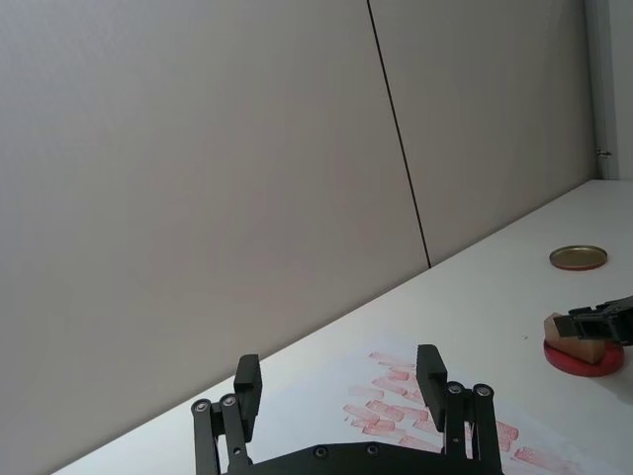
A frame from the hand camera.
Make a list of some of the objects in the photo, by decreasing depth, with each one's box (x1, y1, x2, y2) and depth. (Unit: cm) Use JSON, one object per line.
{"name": "gold jar lid", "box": [549, 245, 607, 270], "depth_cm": 51.6}
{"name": "white paper sheet", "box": [249, 341, 623, 475], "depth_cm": 38.4}
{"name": "red ink pad", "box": [543, 341, 624, 377], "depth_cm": 33.3}

